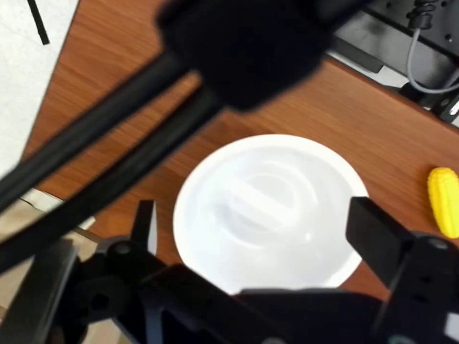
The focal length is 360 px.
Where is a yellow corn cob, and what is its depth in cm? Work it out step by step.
Position in the image: (446, 197)
Opposite edges: (440, 167), (454, 238)
Apparent size = √((454 - 440)² + (238 - 167)²) = 72 px
Physical size ≈ 8.8 cm
Distance = focal length · physical size / apparent size = 360 · 8.8 / 72 = 44.0 cm
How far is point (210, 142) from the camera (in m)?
0.46
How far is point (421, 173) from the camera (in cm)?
43.1
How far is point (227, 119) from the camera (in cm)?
44.8
